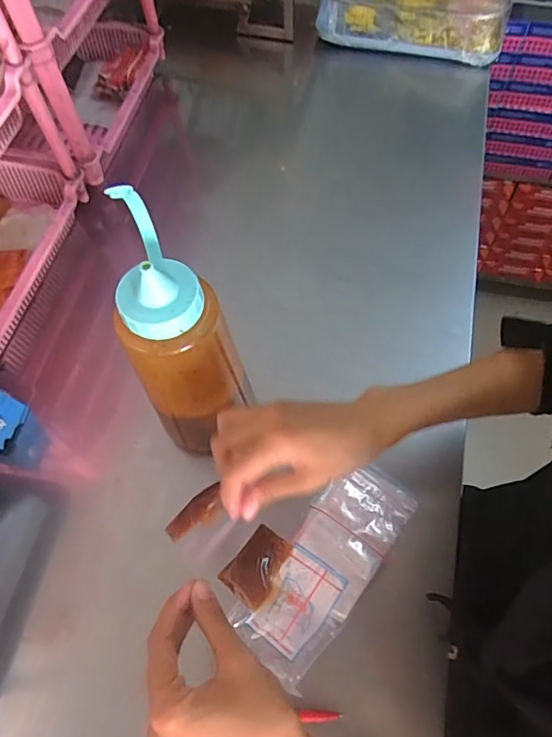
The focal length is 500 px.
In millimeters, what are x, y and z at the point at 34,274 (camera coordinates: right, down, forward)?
(-278, -105, 604)

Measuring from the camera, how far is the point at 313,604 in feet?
1.393

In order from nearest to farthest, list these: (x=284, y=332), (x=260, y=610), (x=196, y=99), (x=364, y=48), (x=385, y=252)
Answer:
(x=260, y=610) < (x=284, y=332) < (x=385, y=252) < (x=364, y=48) < (x=196, y=99)

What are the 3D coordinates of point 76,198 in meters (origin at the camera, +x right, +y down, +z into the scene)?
(-0.248, -0.208, 0.656)

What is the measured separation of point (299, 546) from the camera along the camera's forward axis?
1.478 ft

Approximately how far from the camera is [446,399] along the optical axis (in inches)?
14.81

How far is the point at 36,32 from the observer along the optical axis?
1.791ft

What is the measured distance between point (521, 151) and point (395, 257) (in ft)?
2.733

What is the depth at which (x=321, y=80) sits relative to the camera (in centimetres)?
90.5

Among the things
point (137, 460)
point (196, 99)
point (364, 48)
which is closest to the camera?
point (137, 460)

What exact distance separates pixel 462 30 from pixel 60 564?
0.960 meters

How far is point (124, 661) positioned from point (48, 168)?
0.586 m

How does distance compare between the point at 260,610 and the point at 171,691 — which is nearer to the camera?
the point at 171,691

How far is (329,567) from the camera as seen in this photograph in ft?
1.431

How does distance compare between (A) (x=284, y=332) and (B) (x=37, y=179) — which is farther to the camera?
(B) (x=37, y=179)

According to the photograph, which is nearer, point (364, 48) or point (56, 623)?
point (56, 623)

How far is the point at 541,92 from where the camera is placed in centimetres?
111.3

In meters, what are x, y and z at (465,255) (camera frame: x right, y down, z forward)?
(0.248, -0.143, 0.641)

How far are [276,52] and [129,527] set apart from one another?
2.802 ft

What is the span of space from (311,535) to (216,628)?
0.595 feet

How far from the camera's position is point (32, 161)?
676 millimetres

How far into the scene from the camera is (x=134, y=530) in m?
0.495

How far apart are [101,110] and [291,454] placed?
0.711m
